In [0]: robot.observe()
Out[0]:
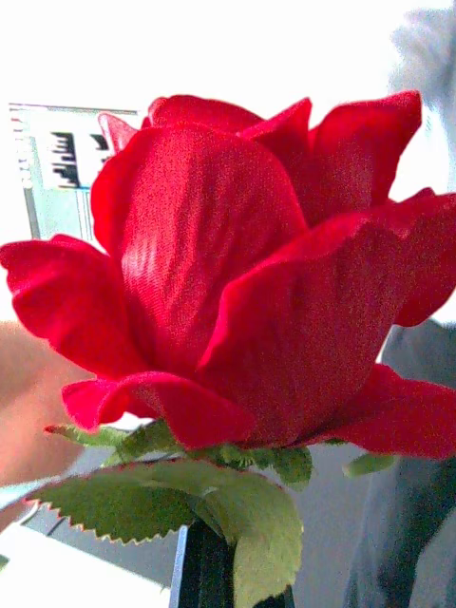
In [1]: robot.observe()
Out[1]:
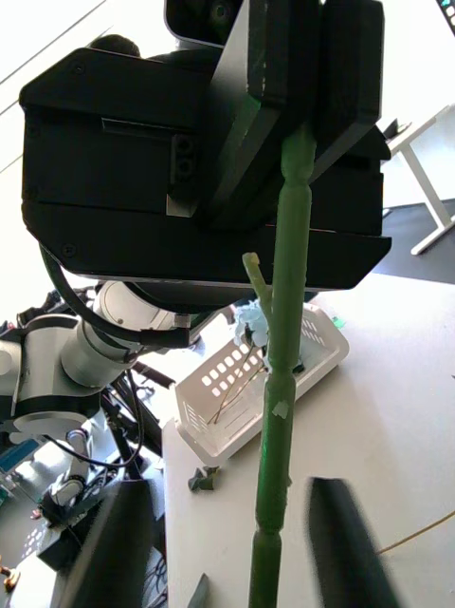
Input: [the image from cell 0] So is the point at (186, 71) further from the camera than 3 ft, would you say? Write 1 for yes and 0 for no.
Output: 1
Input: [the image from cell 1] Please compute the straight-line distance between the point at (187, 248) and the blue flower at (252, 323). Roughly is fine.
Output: About 2 ft
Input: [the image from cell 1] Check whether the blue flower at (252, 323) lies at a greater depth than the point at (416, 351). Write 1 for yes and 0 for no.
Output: 1
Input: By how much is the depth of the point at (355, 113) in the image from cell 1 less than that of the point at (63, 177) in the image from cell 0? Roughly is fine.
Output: 5 ft
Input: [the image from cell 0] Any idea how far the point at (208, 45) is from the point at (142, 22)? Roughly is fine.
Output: About 1 ft
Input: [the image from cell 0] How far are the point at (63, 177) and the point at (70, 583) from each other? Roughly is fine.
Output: About 5 ft
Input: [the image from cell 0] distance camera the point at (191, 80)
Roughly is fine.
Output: About 5 ft
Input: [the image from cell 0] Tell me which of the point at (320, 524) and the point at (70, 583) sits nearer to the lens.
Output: The point at (70, 583)
